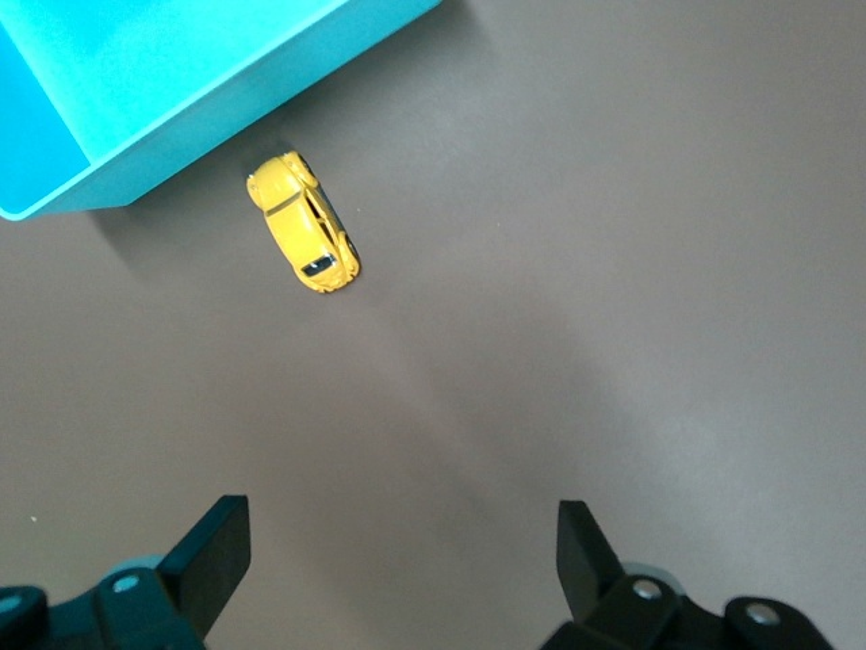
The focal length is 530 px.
the car at pixel (303, 236) grip opening = 4.8 centimeters.
approx. length of the car at pixel (303, 236) = 10.4 centimeters.
the car at pixel (303, 236) z distance from camera = 37.3 centimeters.
